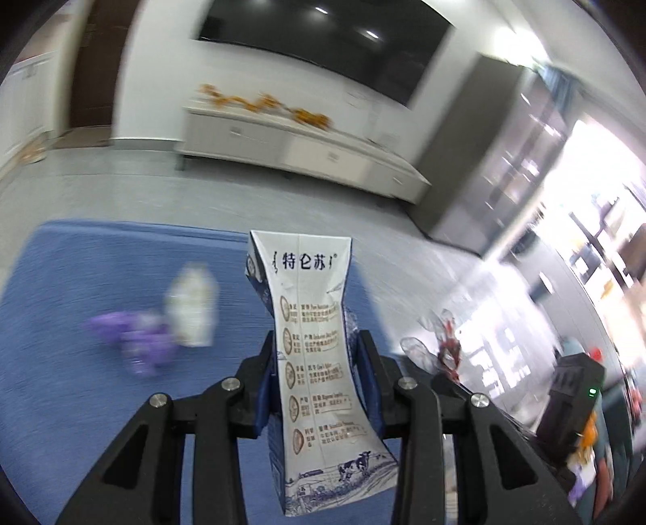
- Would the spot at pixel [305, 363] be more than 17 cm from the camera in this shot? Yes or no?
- No.
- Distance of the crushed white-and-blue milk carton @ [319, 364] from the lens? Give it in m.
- Approx. 0.097 m.
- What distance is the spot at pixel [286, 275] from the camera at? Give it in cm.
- Approx. 11.2 cm.
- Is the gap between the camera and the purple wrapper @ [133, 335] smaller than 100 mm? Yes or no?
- No.
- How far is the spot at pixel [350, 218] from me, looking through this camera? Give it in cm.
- Approx. 161.3 cm.
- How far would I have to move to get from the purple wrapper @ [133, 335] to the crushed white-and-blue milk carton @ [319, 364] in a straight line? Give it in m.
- Approx. 0.198 m.
